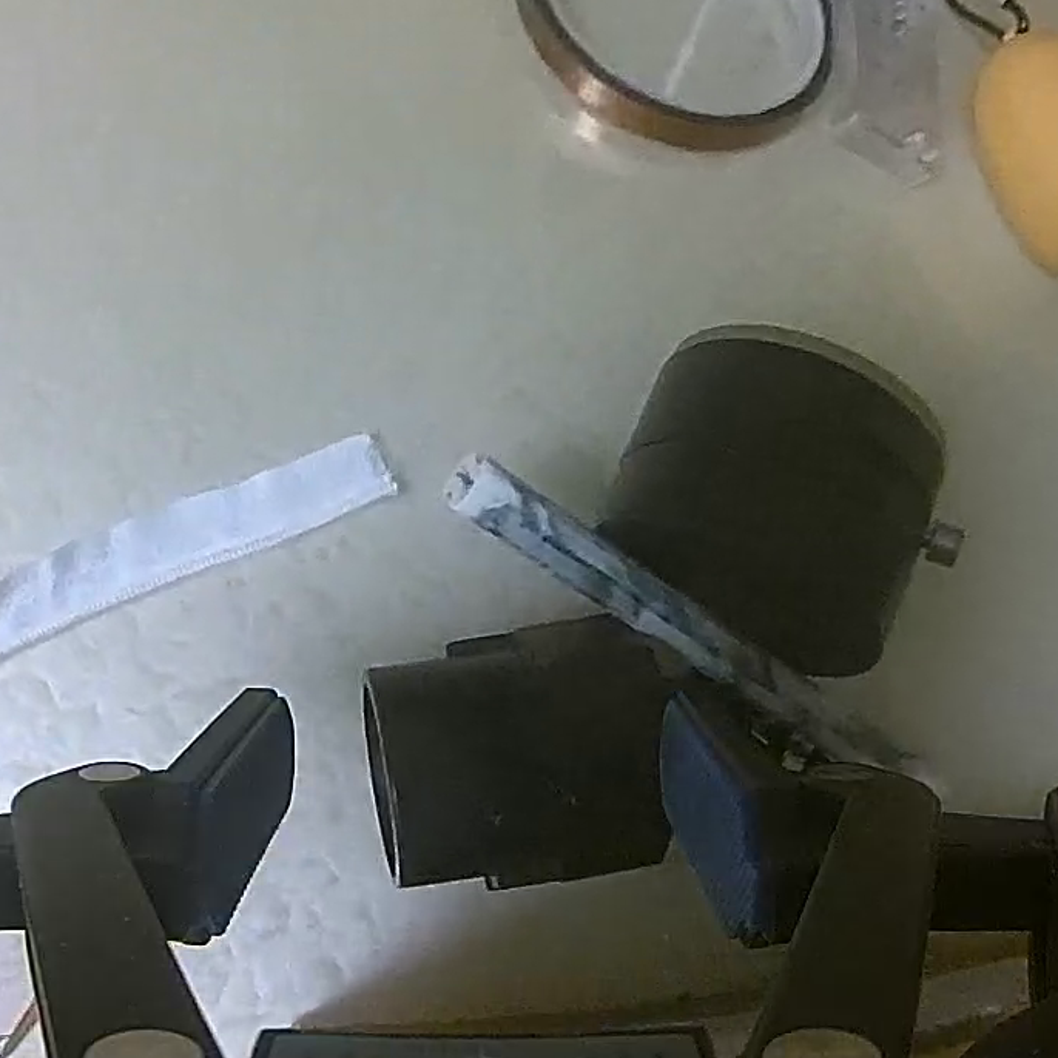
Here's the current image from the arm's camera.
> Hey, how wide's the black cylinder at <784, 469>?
56 mm
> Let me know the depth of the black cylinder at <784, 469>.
184 mm
